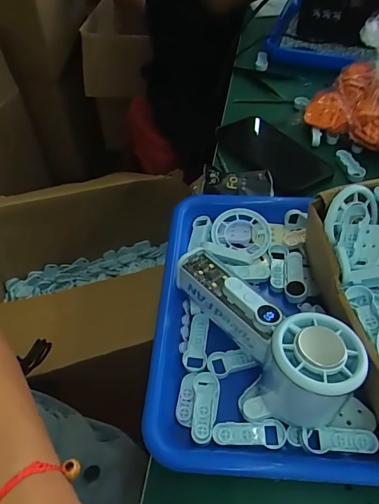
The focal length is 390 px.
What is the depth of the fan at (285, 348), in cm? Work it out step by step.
Edge pixels: (176, 272), (367, 374)
Physical size ≈ 15.7 cm
Size in the image = sqrt((367 - 176)^2 + (374 - 272)^2) = 217 px
Distance from the camera = focal length * physical size / size in the image = 390 * 15.7 / 217 = 28.2 cm
